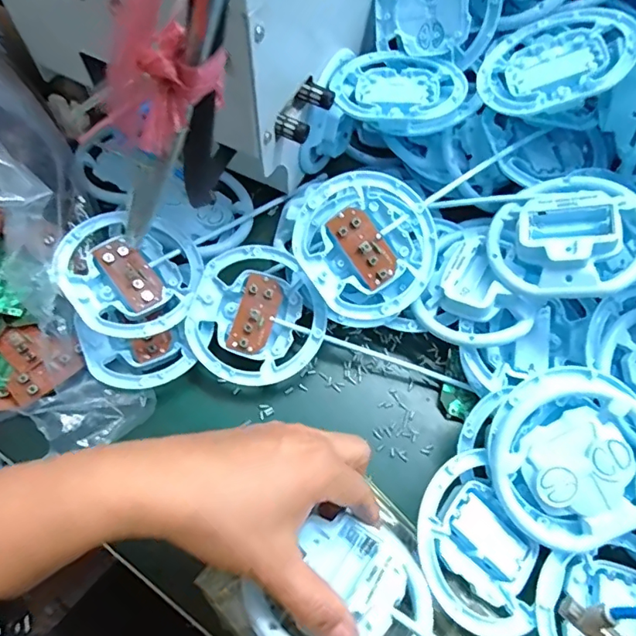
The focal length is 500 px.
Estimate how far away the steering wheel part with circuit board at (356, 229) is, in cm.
37.7
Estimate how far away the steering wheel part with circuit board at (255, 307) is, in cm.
39.1
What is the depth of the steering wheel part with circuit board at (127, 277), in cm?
38.8
